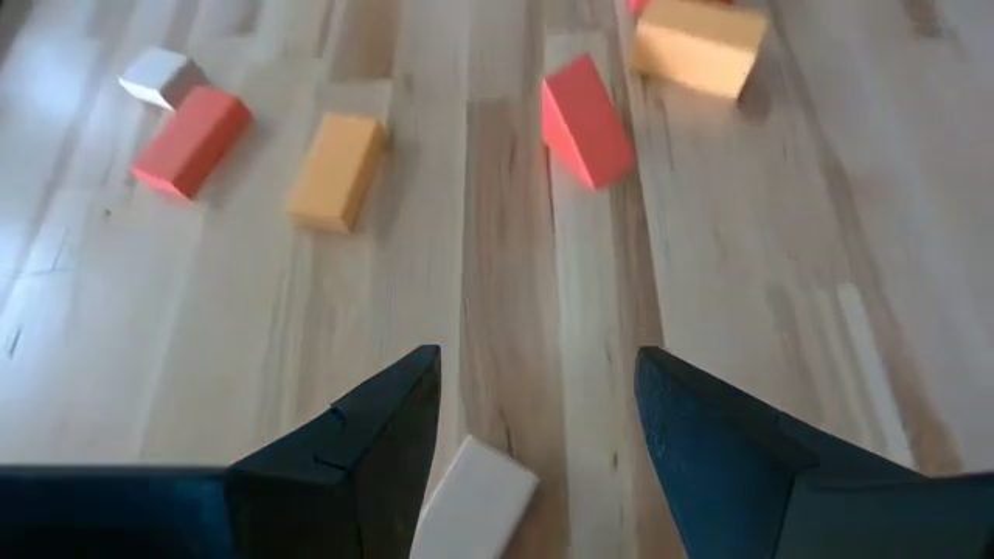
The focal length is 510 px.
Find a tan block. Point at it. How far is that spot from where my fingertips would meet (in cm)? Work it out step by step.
Where the fingertips would meet: at (547, 372), depth ~ 11.0 cm
Tan block: at (699, 38), depth ~ 24.7 cm
Ahead = object depth - fingertip depth = 24.7 - 11.0 = 13.7 cm
Right of the fingertips ~ 8.9 cm
Down from the fingertips ~ -14.1 cm
Total distance = sqrt(ahead**2 + right**2 + down**2) = sqrt(13.7**2 + 8.9**2 + (-14.1)**2) = 21.6 cm
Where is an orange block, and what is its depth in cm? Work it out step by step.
Location: (184, 152)
Edges: (157, 188), (228, 94)
Apparent size = sqrt((228 - 157)**2 + (188 - 94)**2) = 118 px
Real size ~ 6.3 cm
Depth = focal length * real size / apparent size = 510 * 6.3 / 118 = 27.2 cm
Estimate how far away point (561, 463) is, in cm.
20.0
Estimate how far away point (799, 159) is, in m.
0.250
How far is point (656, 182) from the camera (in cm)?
25.0
